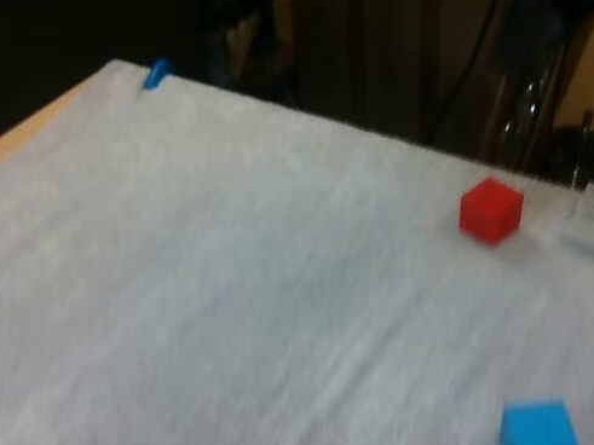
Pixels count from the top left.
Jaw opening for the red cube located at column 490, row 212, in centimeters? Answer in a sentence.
A gripper closing on the red cube located at column 490, row 212 needs an opening of about 5.3 centimeters.
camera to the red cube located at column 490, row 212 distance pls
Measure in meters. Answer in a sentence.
The range from the camera to the red cube located at column 490, row 212 is 0.550 meters.
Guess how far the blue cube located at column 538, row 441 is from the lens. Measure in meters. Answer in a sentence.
The blue cube located at column 538, row 441 has a depth from the camera of 0.428 meters.
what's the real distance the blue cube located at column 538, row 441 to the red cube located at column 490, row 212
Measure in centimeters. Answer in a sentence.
As the crow flies, the blue cube located at column 538, row 441 to the red cube located at column 490, row 212 is 19.2 centimeters.
